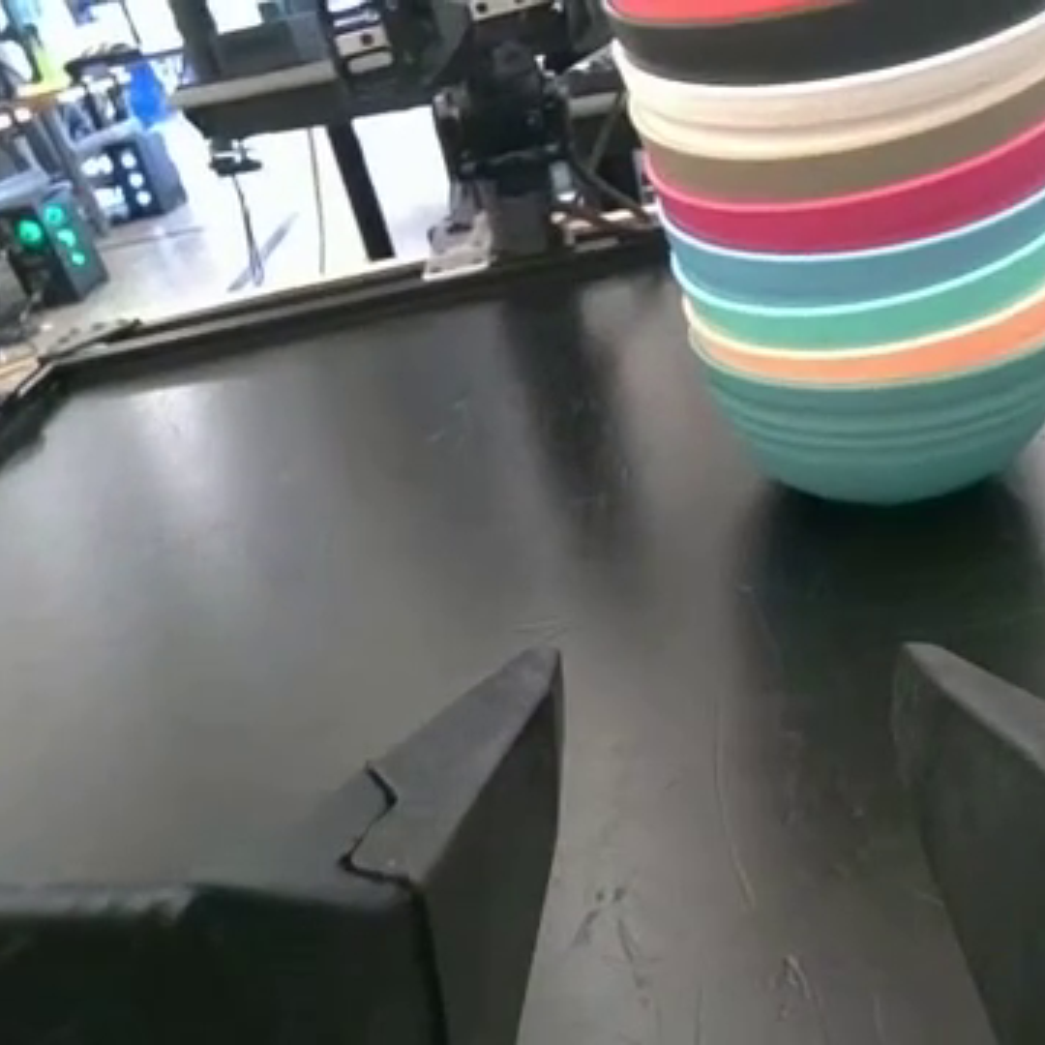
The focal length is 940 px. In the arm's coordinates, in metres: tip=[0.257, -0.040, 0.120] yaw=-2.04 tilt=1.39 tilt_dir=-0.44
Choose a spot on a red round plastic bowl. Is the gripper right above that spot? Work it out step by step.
Red round plastic bowl: at (889, 216)
Where the gripper would land: below the picture
Error right in the picture ≈ 0.060 m
Error up in the picture ≈ 0.186 m
Picture right, in the arm's axes = (cos(yaw), sin(yaw)) = (cos(-2.04), sin(-2.04)) = (-0.452, -0.892)
Picture up, in the arm's axes = (-sin(yaw), cos(yaw)) = (0.892, -0.452)
Move = error right × picture right + error up × picture up = 0.060 × (-0.452, -0.892) + 0.186 × (0.892, -0.452) = (0.139, -0.138) m
Target = tip + move = (0.257, -0.040) + (0.139, -0.138) = (0.396, -0.178) m
Distance to move = √(0.139² + (-0.138)²) = 0.196 m
Lined up (within 0.02 m)? 0.196 ≥ 0.02, so no
